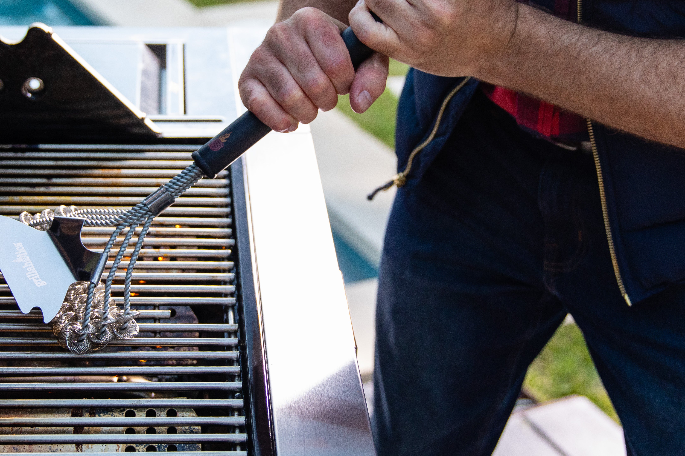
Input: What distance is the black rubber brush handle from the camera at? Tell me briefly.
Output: About 882 millimetres from the camera.
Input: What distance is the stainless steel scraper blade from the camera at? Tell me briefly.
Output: About 855 millimetres from the camera.
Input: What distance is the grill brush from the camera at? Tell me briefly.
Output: About 872 millimetres from the camera.
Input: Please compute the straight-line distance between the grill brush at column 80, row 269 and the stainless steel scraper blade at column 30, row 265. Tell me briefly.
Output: Around 42 millimetres, point to point.
